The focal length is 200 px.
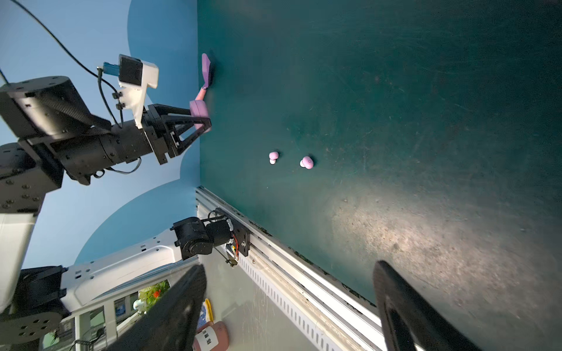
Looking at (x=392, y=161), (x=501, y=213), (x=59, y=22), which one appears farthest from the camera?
(x=59, y=22)

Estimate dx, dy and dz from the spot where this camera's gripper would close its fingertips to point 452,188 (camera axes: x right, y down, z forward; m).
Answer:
(0.175, -0.023, 0.108)

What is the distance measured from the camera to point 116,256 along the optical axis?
1.323 ft

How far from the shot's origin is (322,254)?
0.335 meters

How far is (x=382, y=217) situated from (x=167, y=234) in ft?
1.517

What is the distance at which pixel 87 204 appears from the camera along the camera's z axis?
612 millimetres

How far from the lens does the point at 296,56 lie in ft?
1.164

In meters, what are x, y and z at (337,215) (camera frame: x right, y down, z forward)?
(0.085, 0.081, 0.308)

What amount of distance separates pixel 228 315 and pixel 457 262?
673 mm

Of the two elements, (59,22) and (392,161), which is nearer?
(392,161)

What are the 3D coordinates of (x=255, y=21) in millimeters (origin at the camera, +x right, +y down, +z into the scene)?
(-60, -290, 440)

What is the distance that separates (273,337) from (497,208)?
48.8 centimetres

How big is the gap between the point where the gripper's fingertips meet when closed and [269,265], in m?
0.399

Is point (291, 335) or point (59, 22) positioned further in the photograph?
point (59, 22)

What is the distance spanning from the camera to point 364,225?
276 mm

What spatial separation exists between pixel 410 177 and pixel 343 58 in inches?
6.94

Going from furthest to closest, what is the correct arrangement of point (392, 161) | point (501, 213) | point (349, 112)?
point (349, 112) → point (392, 161) → point (501, 213)

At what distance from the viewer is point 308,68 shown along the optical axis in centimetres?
33.5

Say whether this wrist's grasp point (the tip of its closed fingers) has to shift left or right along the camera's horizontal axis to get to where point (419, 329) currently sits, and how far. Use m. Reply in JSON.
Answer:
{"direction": "right", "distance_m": 0.045}

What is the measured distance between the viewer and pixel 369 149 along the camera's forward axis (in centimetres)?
26.5

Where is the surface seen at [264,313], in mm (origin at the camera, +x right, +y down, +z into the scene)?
(-45, 347, 477)

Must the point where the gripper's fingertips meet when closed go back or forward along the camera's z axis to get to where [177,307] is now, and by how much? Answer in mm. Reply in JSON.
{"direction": "back", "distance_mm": 21}

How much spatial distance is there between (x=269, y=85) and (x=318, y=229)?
286 mm

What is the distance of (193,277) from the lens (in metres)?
0.085

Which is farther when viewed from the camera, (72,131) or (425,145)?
(72,131)

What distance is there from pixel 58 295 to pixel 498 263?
61.3cm

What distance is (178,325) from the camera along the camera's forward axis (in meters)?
0.077
